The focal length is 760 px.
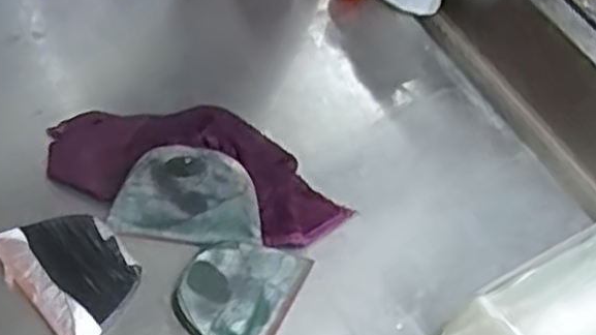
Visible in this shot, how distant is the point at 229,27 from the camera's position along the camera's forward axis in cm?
57.6

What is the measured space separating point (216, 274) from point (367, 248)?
97mm

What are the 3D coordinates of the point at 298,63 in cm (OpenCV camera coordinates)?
(-0.2, -7.5, 56.1)

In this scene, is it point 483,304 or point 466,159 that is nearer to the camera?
point 483,304

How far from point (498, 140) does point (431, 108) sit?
0.05 metres

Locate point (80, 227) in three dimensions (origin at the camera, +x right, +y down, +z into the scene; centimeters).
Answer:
(-12.2, 3.4, 41.1)

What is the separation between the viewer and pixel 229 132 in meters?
0.46

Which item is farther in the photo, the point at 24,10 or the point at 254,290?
the point at 24,10

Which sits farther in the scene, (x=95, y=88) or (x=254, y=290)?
(x=95, y=88)

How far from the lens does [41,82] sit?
0.49m

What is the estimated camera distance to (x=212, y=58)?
56.1 centimetres

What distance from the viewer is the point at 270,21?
1.914 ft

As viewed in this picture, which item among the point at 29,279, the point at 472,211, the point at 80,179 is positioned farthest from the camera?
the point at 472,211

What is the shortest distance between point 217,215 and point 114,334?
9.2 centimetres

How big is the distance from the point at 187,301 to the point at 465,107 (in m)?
0.26

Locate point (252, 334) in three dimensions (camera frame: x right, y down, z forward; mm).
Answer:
(-24, 88, 395)

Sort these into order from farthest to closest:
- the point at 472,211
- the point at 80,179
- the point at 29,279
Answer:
the point at 472,211 > the point at 80,179 > the point at 29,279

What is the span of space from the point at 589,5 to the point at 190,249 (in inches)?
13.54

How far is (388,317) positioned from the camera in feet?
1.41

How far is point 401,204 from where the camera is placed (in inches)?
19.07

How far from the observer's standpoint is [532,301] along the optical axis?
401mm

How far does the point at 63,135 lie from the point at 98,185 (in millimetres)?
42

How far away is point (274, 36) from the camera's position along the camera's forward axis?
0.58 metres
